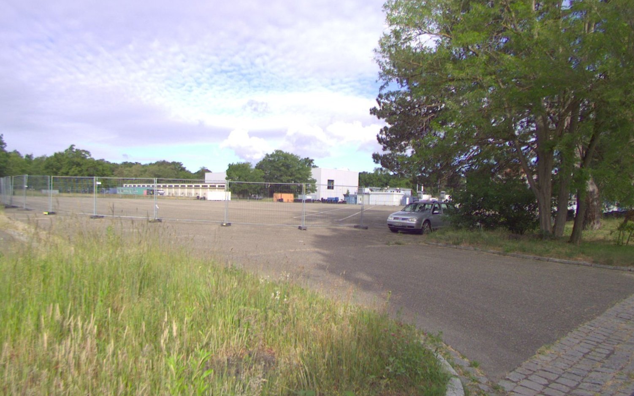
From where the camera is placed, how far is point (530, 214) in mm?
16283

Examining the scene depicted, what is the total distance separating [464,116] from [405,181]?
32.2ft

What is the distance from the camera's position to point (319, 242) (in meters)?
13.4

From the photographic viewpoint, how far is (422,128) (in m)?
24.7

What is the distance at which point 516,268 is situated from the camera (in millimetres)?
9887

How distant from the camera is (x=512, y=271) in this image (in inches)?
363

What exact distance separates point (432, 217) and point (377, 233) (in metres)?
2.77

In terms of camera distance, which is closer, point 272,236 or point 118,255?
point 118,255

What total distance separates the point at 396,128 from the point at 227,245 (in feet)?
47.1

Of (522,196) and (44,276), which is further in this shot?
(522,196)

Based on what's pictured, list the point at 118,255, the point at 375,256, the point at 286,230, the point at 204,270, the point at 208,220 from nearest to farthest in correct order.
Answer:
the point at 118,255
the point at 204,270
the point at 375,256
the point at 286,230
the point at 208,220

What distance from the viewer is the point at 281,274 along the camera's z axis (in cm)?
787

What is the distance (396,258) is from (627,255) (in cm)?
638

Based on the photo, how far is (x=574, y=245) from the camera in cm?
1361

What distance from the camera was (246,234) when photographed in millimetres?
15039

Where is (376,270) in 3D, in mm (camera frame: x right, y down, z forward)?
(1209, 1419, 8655)

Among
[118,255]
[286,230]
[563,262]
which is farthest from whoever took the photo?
[286,230]

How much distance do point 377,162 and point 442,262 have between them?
13646mm

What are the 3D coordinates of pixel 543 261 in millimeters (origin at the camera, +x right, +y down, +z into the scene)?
(5963, 1629, 11580)

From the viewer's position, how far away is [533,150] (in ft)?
60.2

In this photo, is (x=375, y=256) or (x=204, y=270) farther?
(x=375, y=256)

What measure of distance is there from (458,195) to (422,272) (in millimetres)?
8662

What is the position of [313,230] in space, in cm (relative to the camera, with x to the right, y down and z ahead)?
(-15, 133, 1752)
